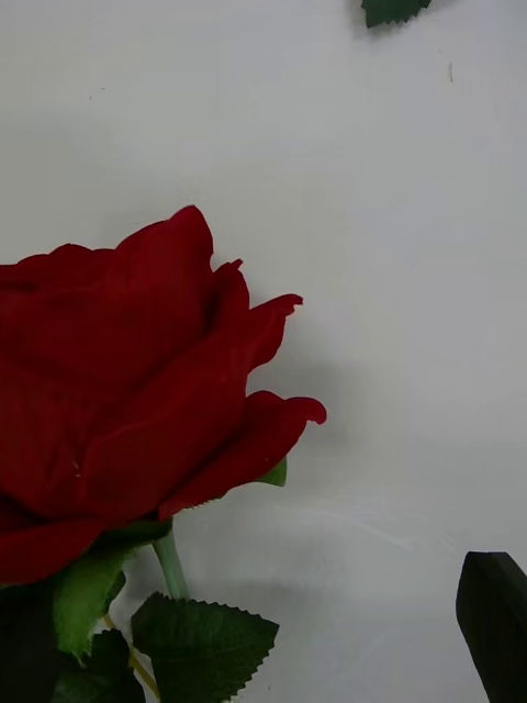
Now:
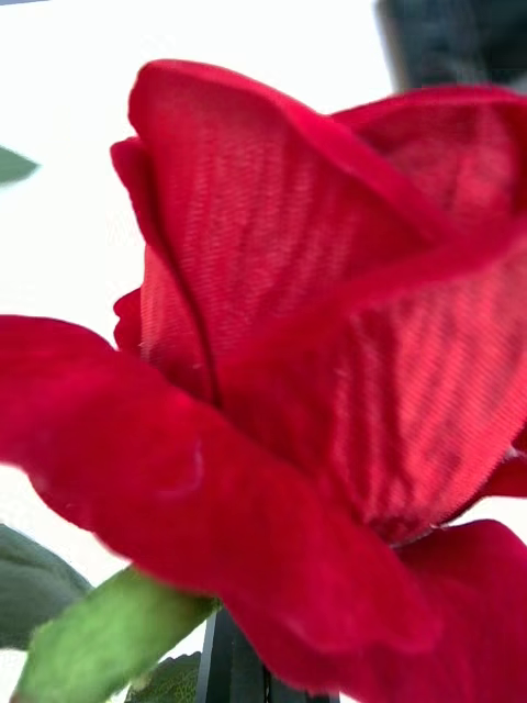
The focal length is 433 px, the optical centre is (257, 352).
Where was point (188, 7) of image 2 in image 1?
out of view
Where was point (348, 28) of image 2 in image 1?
out of view
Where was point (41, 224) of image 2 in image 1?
out of view
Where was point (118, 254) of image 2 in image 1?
out of view
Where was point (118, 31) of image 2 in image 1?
out of view
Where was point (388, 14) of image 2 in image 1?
out of view
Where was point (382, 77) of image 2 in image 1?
out of view
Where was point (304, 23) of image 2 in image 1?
out of view
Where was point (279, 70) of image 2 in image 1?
out of view
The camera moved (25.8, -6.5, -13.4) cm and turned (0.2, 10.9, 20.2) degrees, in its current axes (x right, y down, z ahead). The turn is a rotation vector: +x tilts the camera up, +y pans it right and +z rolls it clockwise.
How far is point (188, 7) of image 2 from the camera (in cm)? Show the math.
In image 1: out of view, so can't triangulate
Depth by eye ≈ 32.8 cm
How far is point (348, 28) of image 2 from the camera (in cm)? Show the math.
In image 1: out of view, so can't triangulate
Depth by eye ≈ 36.3 cm
